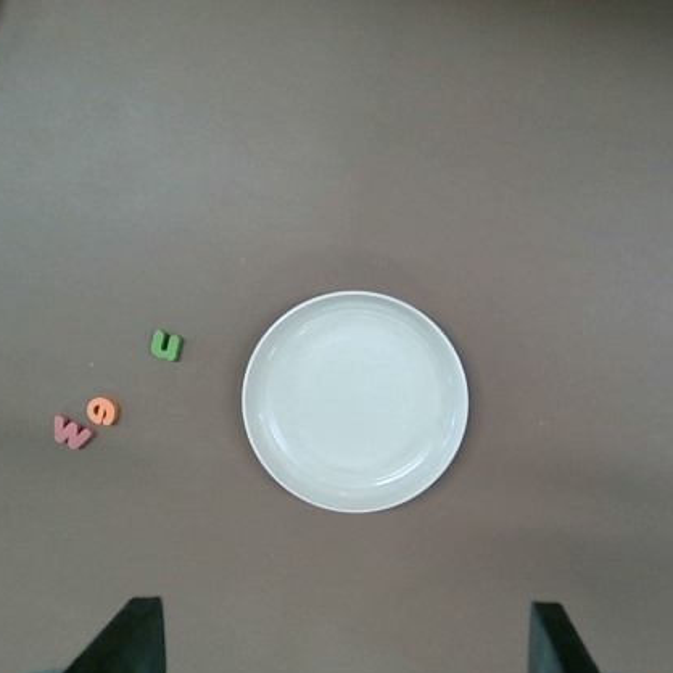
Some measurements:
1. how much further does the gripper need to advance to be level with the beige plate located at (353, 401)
About 40.8 cm along the axis.
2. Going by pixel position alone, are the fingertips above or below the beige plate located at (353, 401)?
In the picture, the fingertips are below the beige plate located at (353, 401).
